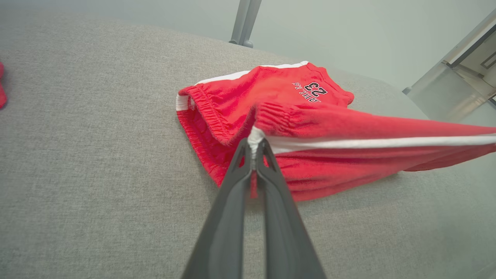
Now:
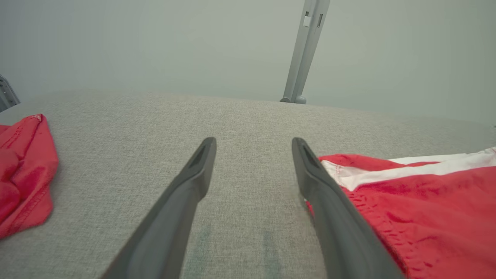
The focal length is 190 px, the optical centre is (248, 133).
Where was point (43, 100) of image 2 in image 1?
out of view
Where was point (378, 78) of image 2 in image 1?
[316, 33]
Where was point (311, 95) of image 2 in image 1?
[257, 41]
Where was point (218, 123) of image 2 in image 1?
[153, 49]
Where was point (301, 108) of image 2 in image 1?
[235, 48]
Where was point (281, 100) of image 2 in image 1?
[228, 42]
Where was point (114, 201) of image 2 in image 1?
[61, 97]
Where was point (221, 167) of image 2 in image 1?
[152, 81]
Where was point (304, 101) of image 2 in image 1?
[251, 46]
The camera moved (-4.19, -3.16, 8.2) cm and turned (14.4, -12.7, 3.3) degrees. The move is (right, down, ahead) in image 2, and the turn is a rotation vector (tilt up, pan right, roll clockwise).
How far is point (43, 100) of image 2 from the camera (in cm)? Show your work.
Same point in image 1: out of view, so can't triangulate
Estimated depth ≈ 28.8 cm
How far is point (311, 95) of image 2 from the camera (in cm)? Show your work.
Same point in image 1: (257, 41)
Lens distortion: small
Corrected for the turn = (257, 41) rotated by (-14.4, 12.7, -3.3) degrees = (294, 91)
Disparity in x = 294 - 311 = -17 px
Pixels from centre = 294 - 248 = 46 px
Depth = (focal length * move right - pixels from centre * move ahead) / disparity = (190 * (-4.19) - 46 * 8.2) / (-17) = (-796.1 - 377.2) / (-17) = -1173.3 / (-17) = 69.0 cm
